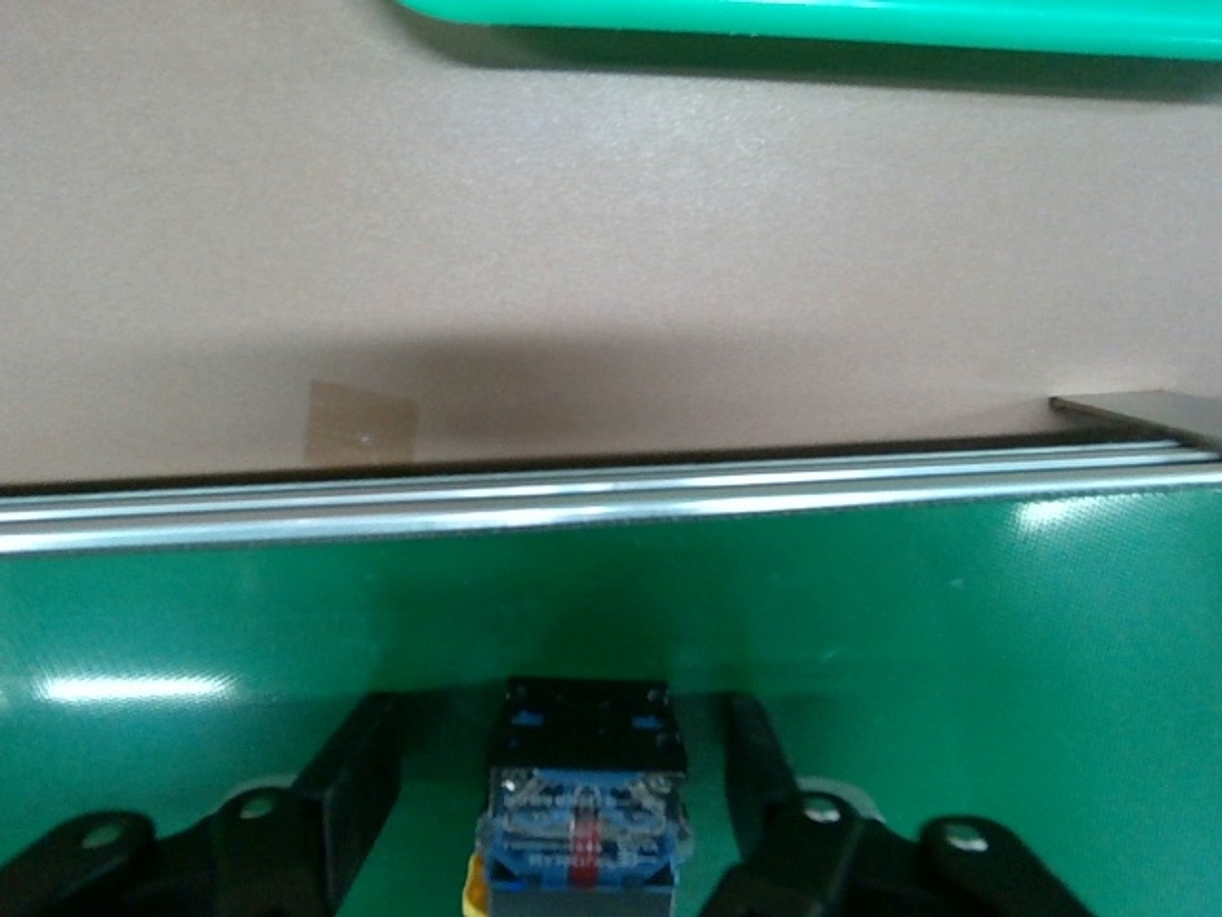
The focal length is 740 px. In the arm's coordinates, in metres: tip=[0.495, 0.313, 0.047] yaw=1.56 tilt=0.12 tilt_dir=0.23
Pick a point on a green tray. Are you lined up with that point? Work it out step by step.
Green tray: pixel (1138, 33)
Spot straight below the gripper: (567, 730)
Offset right in the image: about 0.126 m
Offset up in the image: about 0.146 m
Image right, in the arm's axes = (cos(yaw), sin(yaw)) = (cos(1.56), sin(1.56)) = (0.011, 1.000)
Image up, in the arm's axes = (-sin(yaw), cos(yaw)) = (-1.000, 0.011)
Move = offset right * image right + offset up * image up = 0.126 * (0.011, 1.000) + 0.146 * (-1.000, 0.011) = (-0.145, 0.128) m
Target = tip + move = (0.495, 0.313) + (-0.145, 0.128) = (0.350, 0.441) m
Distance to move = sqrt((-0.145)^2 + 0.128^2) = 0.193 m
Lined up (within 0.02 m)? 0.193 >= 0.02, so no
